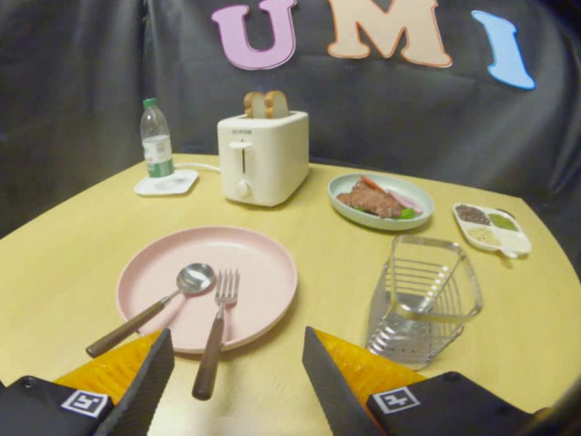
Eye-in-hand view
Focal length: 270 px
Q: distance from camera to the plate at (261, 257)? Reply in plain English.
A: The range from the camera to the plate at (261, 257) is 13.8 inches.
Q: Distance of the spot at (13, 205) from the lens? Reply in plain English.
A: The spot at (13, 205) appears at a camera distance of 19.3 inches.
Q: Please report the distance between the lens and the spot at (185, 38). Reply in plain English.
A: The estimated depth of the spot at (185, 38) from the camera is 26.7 inches.
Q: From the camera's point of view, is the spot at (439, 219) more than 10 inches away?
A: Yes.
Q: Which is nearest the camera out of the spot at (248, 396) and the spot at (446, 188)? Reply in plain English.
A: Between the spot at (446, 188) and the spot at (248, 396), the nearer to the camera turns out to be the spot at (248, 396).
